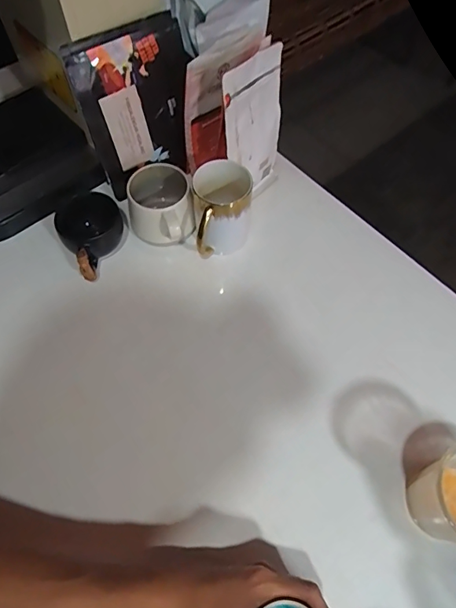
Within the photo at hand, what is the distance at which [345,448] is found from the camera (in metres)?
0.457

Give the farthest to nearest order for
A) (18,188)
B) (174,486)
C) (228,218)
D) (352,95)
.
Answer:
(352,95) > (18,188) > (228,218) > (174,486)

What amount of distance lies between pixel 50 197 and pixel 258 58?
308mm

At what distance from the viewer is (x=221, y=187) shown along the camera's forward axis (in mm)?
545

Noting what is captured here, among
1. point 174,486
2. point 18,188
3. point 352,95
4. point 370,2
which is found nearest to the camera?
point 174,486

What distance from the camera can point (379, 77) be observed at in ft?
5.818

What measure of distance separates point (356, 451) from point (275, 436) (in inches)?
3.39

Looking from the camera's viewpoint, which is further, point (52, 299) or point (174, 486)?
point (52, 299)

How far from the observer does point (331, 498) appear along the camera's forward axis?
43.6cm

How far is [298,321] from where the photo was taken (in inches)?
21.42

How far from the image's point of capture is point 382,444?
0.457m

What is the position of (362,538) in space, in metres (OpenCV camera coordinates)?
(0.130, 0.227, 0.416)

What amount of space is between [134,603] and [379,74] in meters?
1.962

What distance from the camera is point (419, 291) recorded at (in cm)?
55.1

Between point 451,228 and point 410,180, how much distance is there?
0.253 metres

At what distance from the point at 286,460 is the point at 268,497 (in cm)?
4.2

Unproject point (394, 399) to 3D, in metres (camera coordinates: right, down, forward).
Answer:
(0.187, 0.108, 0.487)

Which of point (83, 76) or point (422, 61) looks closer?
point (83, 76)

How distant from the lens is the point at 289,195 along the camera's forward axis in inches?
23.89

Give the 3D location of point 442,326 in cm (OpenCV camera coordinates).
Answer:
(26.4, 2.8, 53.4)

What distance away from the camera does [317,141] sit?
1838mm

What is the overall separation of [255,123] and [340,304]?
0.250 meters

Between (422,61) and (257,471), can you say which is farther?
(422,61)
